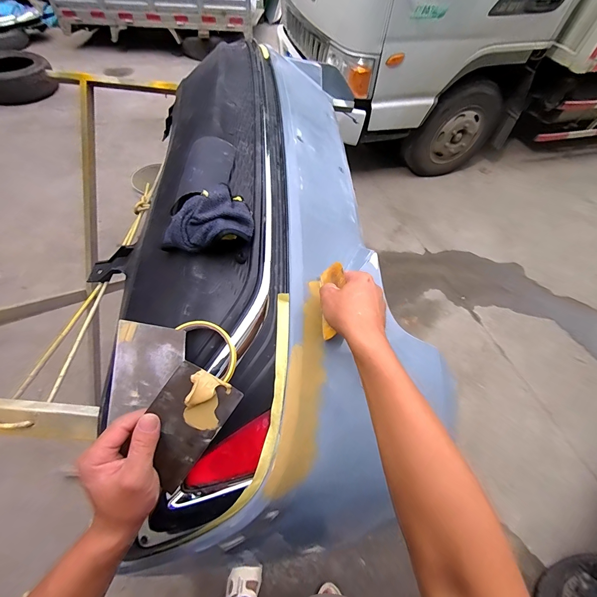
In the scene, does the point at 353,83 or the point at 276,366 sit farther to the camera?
the point at 353,83

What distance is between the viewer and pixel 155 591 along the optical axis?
1011 millimetres

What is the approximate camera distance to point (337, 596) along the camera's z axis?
3.387ft

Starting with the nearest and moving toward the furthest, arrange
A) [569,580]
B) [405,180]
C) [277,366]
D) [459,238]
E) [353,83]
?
[277,366]
[569,580]
[353,83]
[459,238]
[405,180]

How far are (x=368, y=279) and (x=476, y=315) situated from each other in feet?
5.260

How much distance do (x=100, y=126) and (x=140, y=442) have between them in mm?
2701

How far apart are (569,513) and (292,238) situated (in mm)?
1514

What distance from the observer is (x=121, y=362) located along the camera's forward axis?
1.050ft

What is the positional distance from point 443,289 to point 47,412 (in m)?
1.855

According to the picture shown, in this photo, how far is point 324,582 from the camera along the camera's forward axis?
1053 millimetres

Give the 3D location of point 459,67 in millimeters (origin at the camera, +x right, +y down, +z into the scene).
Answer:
(936, -1349, 1758)

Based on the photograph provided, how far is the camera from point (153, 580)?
102.5 cm

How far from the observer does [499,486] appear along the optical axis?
119.5cm

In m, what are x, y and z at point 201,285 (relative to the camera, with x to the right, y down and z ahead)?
(-0.125, -0.017, 0.388)

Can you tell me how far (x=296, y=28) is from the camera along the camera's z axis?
2.119 m

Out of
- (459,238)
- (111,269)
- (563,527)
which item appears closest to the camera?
(111,269)

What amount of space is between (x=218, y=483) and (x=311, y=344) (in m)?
0.193

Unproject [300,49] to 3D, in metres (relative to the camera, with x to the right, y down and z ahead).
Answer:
(0.012, -1.750, 2.117)

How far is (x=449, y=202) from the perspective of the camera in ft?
7.403

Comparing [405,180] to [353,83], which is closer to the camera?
[353,83]

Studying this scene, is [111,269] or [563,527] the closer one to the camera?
[111,269]

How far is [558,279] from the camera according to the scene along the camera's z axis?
71.89 inches

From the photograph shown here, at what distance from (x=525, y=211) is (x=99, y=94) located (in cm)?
313.7
